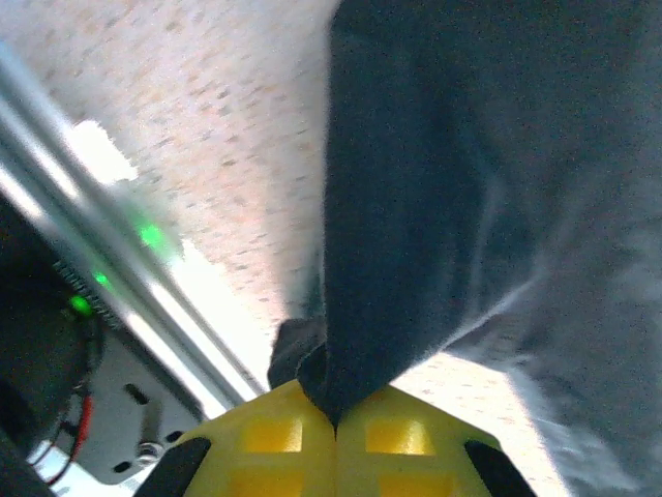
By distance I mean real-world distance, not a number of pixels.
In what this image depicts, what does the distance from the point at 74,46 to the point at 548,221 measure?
0.787 feet

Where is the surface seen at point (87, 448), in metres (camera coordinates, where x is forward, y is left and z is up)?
(0.225, 0.138, -0.113)

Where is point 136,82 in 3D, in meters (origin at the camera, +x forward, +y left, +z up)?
(0.171, 0.083, 0.071)

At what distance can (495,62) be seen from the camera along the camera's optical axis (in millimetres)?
186

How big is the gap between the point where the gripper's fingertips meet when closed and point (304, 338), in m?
0.120

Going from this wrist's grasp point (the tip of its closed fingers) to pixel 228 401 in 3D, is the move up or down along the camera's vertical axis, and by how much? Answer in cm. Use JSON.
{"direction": "down", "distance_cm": 5.6}

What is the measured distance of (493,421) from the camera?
0.912 feet

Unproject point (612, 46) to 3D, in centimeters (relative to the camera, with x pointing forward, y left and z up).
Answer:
(18.4, -13.0, 9.3)

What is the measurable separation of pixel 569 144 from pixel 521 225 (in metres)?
0.046

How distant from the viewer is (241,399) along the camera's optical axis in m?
0.236

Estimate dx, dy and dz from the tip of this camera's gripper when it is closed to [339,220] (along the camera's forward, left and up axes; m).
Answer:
(0.083, -0.003, 0.046)

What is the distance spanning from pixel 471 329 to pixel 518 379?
2.84 inches

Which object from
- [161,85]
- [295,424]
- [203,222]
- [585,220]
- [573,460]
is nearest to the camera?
[295,424]

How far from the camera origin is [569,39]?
183 millimetres

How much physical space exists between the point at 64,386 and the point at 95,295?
0.047 meters

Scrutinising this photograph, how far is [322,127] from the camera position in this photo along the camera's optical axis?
19.0cm

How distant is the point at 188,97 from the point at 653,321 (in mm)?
291

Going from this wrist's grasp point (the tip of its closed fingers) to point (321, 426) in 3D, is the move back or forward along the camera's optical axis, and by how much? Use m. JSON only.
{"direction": "back", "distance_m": 0.025}

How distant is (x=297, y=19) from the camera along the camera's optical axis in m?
0.172

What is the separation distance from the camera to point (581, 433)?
0.278 meters

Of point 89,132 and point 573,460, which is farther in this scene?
point 573,460

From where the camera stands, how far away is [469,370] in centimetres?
25.6

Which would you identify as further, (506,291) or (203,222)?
(506,291)

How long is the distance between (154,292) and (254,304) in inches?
2.03

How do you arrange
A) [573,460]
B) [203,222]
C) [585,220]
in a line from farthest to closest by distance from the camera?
[573,460] > [585,220] > [203,222]

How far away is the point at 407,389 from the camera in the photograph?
0.836 feet
